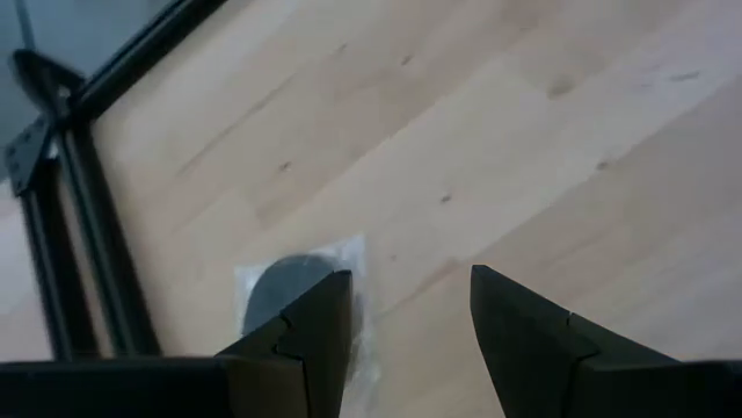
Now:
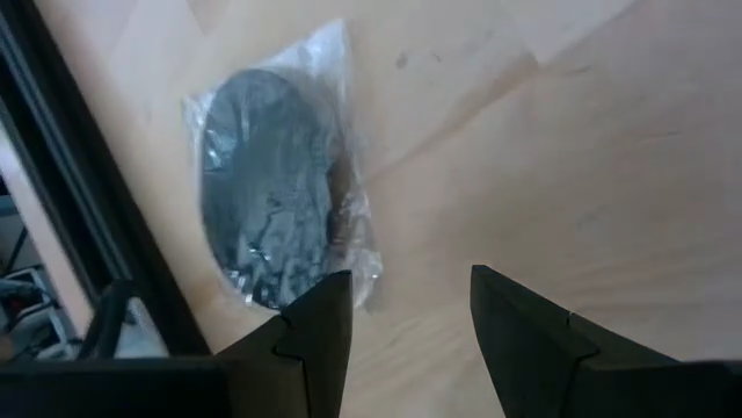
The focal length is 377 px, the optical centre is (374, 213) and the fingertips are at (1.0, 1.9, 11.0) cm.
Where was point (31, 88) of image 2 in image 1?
[99, 256]
